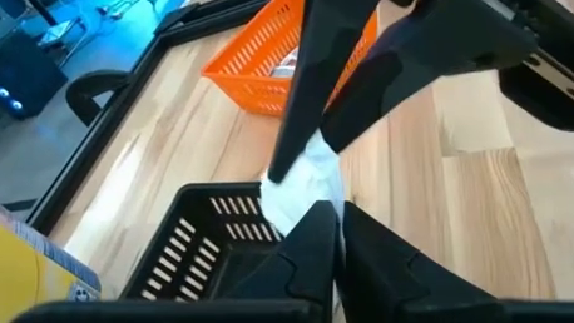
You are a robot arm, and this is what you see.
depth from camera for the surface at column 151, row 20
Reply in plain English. Measured from the camera, the surface at column 151, row 20 is 3551 millimetres away.
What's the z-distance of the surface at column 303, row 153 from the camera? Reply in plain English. From where the picture was taken, the surface at column 303, row 153 is about 128 millimetres away.
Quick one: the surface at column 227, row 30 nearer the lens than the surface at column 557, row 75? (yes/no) No.
